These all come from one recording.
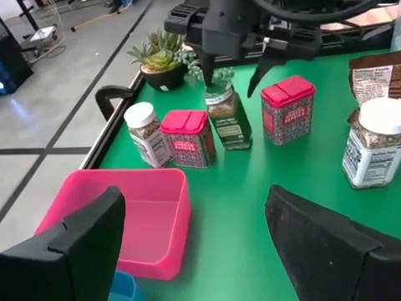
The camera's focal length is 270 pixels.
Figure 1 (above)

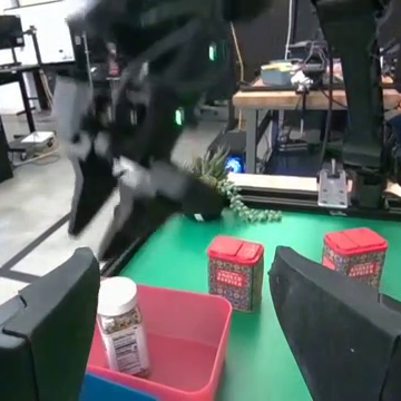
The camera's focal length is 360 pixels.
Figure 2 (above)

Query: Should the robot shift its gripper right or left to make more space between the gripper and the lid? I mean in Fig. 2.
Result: Right
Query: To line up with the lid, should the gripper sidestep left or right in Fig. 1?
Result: Right
